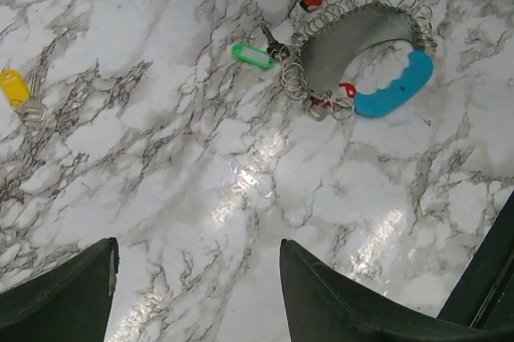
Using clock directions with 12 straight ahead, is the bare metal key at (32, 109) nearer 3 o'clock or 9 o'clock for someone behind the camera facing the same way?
9 o'clock
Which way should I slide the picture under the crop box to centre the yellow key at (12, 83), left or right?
right
